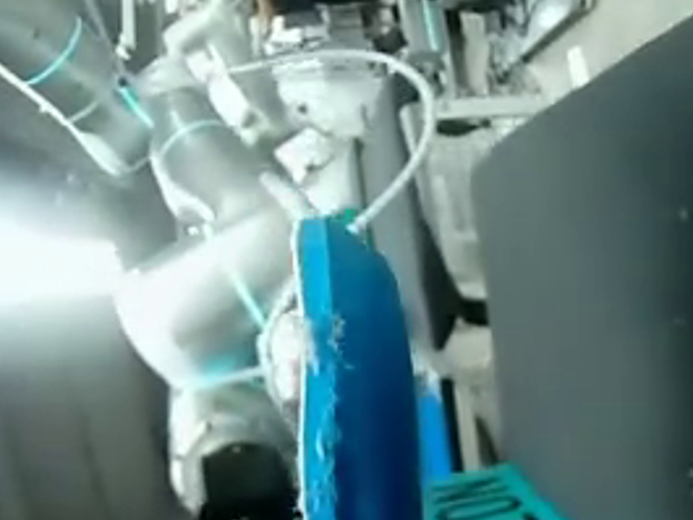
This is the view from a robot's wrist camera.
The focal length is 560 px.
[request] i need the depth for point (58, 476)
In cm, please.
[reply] 345.0 cm
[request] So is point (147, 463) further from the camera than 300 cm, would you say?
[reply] yes
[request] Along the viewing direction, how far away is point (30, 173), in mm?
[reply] 3364 mm
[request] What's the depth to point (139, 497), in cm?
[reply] 458.1 cm
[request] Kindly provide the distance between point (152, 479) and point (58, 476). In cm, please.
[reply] 158.7 cm
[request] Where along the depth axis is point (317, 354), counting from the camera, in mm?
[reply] 71 mm
